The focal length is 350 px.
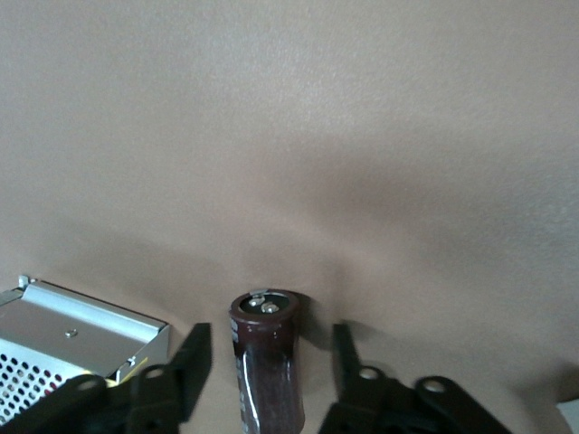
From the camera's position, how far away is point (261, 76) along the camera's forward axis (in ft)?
0.461

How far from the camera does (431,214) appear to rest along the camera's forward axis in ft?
0.451

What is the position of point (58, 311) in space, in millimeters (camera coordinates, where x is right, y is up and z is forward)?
(-121, -47, 180)

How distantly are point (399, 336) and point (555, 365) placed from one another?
0.200ft

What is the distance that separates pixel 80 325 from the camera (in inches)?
6.81

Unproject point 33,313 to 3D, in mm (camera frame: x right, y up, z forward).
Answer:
(-131, -47, 176)

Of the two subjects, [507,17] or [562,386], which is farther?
[562,386]

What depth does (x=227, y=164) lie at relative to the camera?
6.00 inches

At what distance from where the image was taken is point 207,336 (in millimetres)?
153

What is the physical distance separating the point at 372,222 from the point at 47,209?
0.165 metres

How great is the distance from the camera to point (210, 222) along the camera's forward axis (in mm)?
161

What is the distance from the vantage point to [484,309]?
14.1 centimetres

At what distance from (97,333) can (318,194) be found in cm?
12.7

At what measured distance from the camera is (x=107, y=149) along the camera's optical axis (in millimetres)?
165

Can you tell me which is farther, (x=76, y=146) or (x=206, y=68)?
(x=76, y=146)

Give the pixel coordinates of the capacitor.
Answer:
(266, 362)

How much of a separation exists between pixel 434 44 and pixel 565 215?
0.078 metres

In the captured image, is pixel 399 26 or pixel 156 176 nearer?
pixel 399 26
